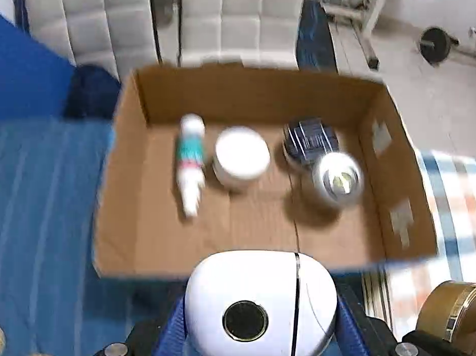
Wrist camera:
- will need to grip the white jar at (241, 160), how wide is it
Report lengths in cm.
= 8
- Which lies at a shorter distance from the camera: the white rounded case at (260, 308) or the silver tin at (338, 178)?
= white rounded case
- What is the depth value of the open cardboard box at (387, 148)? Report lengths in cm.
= 37
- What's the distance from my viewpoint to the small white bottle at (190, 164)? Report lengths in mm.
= 366
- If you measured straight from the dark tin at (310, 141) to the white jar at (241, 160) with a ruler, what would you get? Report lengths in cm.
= 10
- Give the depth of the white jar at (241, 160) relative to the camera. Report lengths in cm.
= 37
